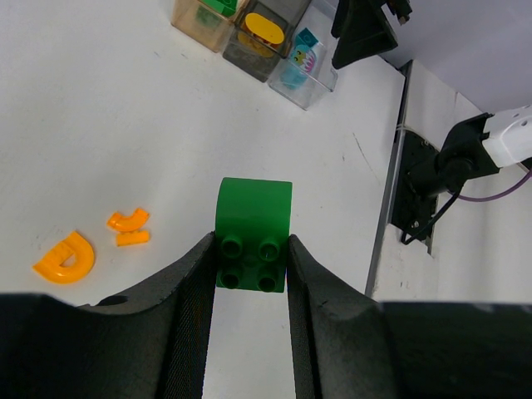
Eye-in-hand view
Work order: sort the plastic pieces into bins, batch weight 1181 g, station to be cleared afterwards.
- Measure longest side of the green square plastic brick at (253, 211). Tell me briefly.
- I'd put the green square plastic brick at (253, 211) at 49 mm.
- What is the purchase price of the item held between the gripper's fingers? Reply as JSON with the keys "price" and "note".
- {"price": null, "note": "The price can't be told from the photo."}
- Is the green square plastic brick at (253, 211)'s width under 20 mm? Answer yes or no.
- No
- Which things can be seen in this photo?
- A black gripper, a green block, some orange pieces, small open bins with colourful contents, a pale surface and other black robotic equipment are in view.
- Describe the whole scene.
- A black two-fingered gripper holds a green block above a pale work surface. Small orange pieces lie to the left, and a row of small open bins holding colourful items sits at the top. Parts of other black robotic equipment are visible on the right and at the top right.
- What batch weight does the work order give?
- The work order gives a batch weight of 1181 g.
